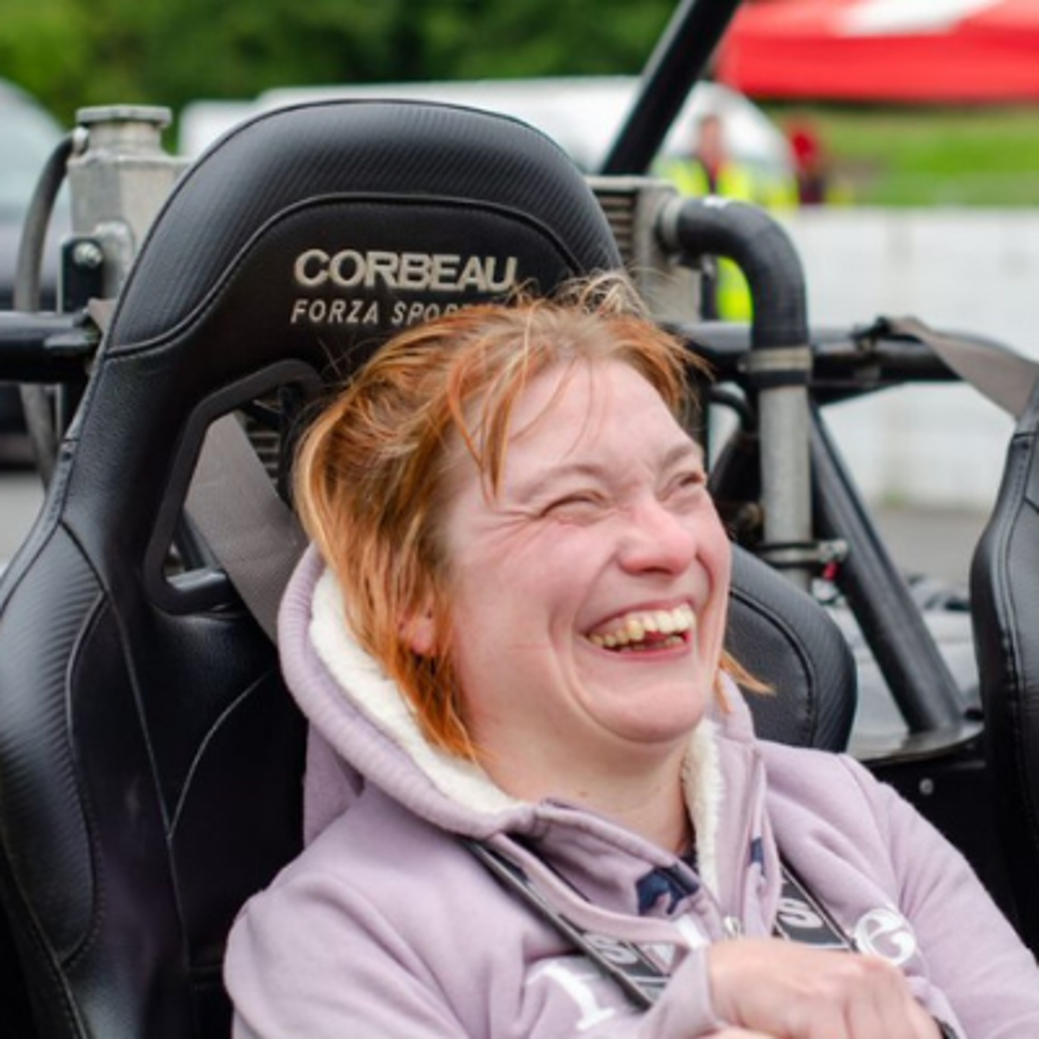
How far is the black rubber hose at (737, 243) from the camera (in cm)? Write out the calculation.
Endpoints: (680, 199), (807, 342)
Real span ≈ 22.7 cm
Span in pixels = sqrt((807 - 680)^2 + (342 - 199)^2) = 191 px
Focal length ≈ 2680 px
Depth = focal length * real span / span in pixels = 2680 * 22.7 / 191 = 318.5 cm
